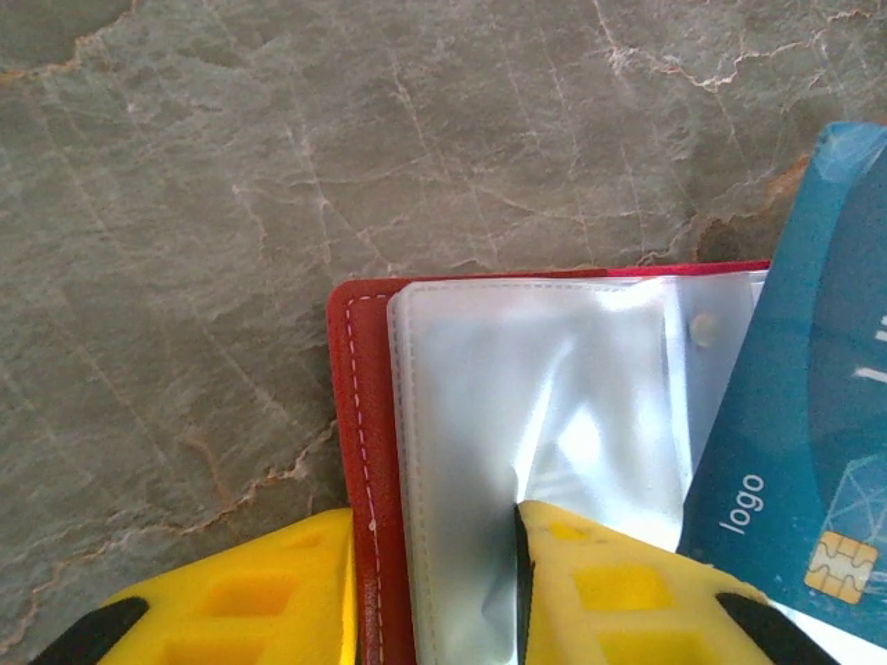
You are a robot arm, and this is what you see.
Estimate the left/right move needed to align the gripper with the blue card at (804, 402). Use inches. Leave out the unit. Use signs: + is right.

2.5

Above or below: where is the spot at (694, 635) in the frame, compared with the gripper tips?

below

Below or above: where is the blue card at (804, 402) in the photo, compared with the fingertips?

above

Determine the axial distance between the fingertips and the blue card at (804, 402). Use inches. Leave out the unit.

0.5

